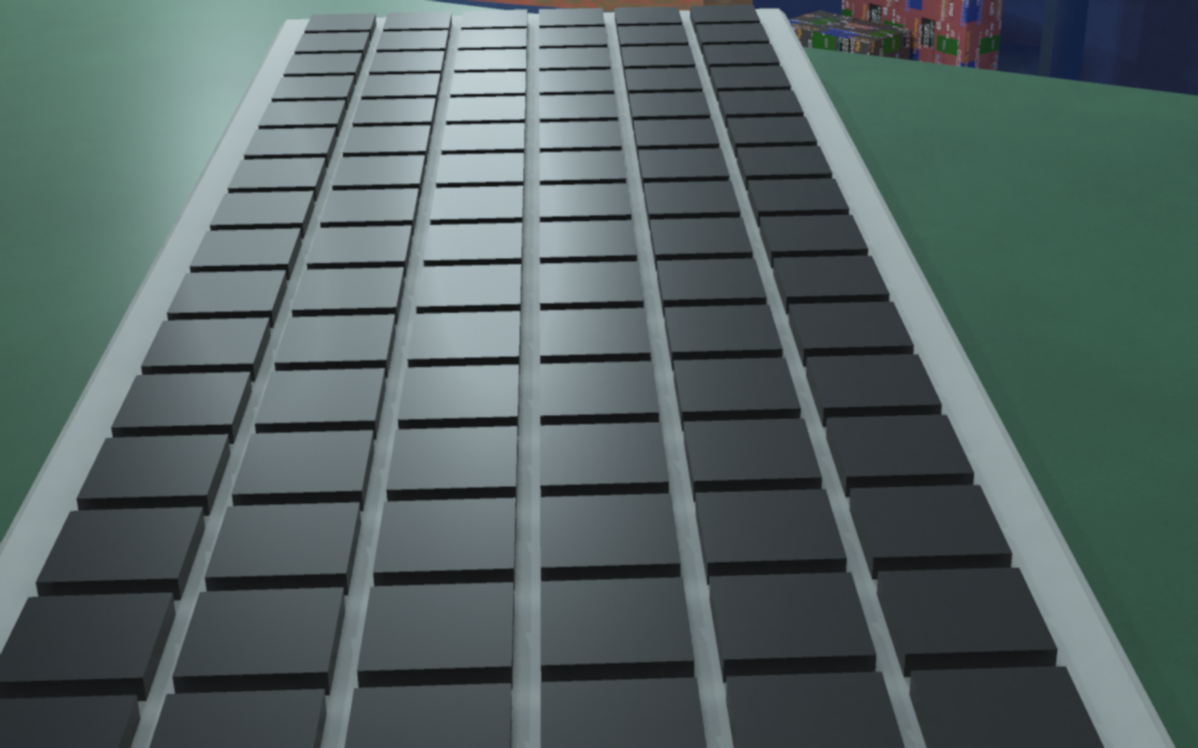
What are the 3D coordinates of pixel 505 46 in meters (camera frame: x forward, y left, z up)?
(0.400, 0.022, 0.077)

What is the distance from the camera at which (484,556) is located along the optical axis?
0.20 m

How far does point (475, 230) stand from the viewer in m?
0.29

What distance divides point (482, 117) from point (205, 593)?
0.18m

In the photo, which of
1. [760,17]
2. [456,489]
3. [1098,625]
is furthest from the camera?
[760,17]

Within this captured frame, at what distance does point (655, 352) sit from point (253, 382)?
0.06m

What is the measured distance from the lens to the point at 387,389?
24.4 cm

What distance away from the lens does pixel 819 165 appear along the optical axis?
32.0 centimetres

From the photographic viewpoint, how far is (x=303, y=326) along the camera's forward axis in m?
0.26

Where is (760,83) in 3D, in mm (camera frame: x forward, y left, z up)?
(369, -35, 63)

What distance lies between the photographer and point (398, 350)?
25.6 cm

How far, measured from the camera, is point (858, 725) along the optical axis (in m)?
0.17

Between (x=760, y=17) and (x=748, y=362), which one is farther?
(x=760, y=17)

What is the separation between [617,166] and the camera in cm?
32.1

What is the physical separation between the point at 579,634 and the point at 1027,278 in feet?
0.53

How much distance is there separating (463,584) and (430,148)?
166 millimetres

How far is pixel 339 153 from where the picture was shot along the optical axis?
1.116 ft

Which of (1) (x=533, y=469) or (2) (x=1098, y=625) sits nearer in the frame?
(2) (x=1098, y=625)

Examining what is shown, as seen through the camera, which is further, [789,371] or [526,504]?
[789,371]

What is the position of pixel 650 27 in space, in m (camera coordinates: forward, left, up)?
(0.414, -0.012, 0.084)

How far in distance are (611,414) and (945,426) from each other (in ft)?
0.14

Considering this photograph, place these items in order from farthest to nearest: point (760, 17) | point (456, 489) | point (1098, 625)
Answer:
point (760, 17) → point (456, 489) → point (1098, 625)

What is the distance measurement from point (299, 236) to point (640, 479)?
104mm
